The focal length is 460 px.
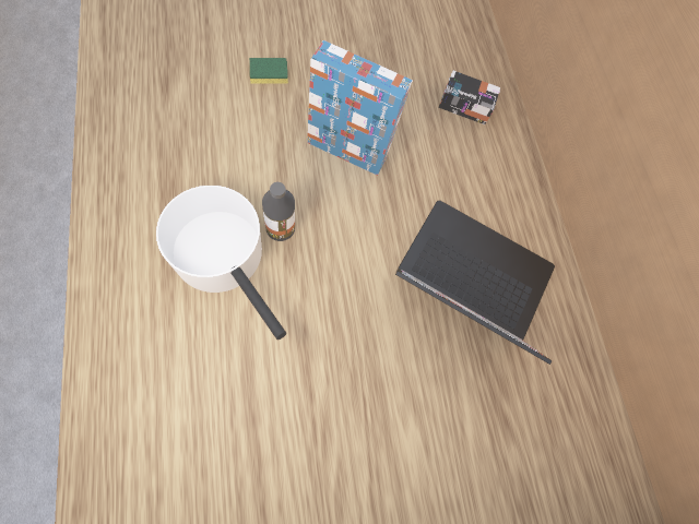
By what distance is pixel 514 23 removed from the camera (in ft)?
4.174

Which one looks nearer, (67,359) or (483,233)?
(67,359)

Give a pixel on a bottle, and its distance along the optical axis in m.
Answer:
(279,212), 0.928 m

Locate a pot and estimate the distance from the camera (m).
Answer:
(215, 243), 1.030 m

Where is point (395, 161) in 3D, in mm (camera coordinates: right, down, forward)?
(117, -254, 1162)

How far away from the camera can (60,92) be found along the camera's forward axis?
2.151 metres

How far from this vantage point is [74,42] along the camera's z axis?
2.257 meters

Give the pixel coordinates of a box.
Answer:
(354, 106)

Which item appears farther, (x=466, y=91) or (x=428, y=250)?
(x=466, y=91)

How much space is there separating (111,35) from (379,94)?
78.5 cm

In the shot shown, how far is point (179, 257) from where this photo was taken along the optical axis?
3.316 ft

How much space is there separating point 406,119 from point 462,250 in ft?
1.268

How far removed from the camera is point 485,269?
1.072m

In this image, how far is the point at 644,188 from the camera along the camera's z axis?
0.893 metres

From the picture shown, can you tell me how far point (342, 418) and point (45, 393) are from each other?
1359mm

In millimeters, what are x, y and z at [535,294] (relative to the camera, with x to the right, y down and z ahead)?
(429, 74, 1065)

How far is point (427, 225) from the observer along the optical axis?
3.595 ft

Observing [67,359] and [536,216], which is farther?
[536,216]

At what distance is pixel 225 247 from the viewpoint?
1030 millimetres

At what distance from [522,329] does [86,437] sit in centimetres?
91.4

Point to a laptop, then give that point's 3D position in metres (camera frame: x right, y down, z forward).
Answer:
[477,273], at (0.296, 0.026, 1.067)
